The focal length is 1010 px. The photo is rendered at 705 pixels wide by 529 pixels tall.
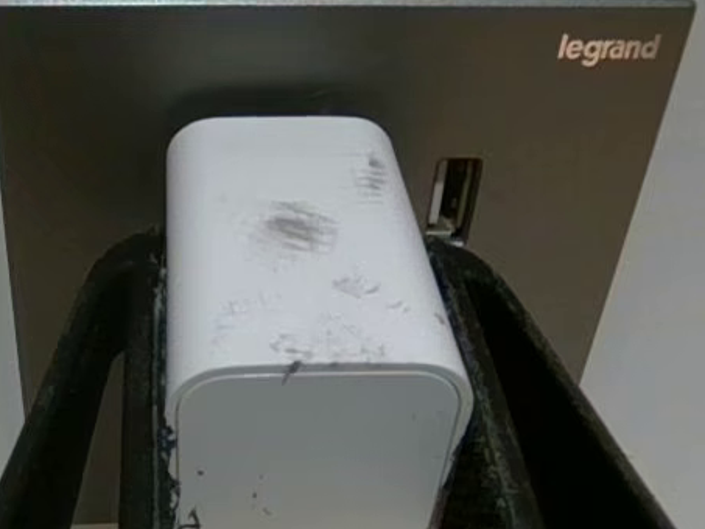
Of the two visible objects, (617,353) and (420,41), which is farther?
(617,353)

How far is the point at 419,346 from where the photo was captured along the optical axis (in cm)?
9.9

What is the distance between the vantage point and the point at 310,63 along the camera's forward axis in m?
0.123

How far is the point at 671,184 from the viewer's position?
0.149m

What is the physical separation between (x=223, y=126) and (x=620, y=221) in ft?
0.188

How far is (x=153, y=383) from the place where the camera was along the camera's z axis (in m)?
0.102

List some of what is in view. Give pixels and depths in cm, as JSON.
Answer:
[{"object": "white adapter", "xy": [308, 422], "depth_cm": 9.9}, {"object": "grey wall socket", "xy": [579, 142], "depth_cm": 13.5}]

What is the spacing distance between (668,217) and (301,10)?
6.4cm

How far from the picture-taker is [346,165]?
118mm

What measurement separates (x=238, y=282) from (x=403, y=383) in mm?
19

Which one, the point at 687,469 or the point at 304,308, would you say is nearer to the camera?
the point at 304,308

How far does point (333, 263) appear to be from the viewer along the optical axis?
4.17 inches

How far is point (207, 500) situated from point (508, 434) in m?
0.031

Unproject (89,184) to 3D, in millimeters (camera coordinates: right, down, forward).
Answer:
(-34, -10, 126)

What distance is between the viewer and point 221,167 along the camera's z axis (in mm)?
115

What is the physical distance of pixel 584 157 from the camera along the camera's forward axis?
0.137 m

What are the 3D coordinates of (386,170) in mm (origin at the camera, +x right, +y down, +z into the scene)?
(3, -11, 119)

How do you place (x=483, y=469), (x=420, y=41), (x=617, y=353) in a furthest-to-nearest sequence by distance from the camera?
(x=617, y=353) > (x=420, y=41) > (x=483, y=469)
